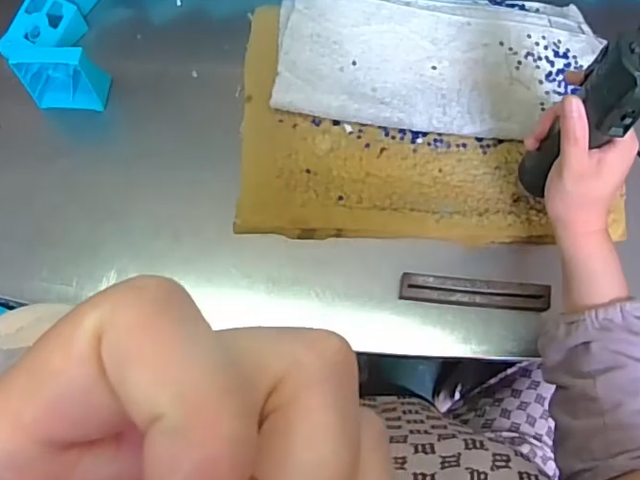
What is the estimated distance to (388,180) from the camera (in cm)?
53.8

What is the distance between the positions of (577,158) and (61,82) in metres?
0.509

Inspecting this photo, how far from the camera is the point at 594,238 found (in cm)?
40.2

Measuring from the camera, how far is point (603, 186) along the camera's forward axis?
38.7 cm

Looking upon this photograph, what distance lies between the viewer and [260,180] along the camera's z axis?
530 mm

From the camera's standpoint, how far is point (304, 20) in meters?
0.561

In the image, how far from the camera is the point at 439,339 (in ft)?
1.656

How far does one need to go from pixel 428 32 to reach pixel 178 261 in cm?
33.6

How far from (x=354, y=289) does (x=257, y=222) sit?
106mm

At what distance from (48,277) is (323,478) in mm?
511

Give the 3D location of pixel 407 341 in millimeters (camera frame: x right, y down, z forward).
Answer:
(77, 90, 501)

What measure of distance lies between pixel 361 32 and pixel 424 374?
2.868 feet

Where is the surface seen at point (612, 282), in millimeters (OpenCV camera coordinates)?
(220, 41, 402)

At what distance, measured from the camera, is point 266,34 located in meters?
0.578

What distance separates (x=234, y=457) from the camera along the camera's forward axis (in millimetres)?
70

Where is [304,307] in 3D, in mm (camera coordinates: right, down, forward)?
(-13, 60, 512)

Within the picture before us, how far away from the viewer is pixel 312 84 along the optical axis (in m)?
0.539
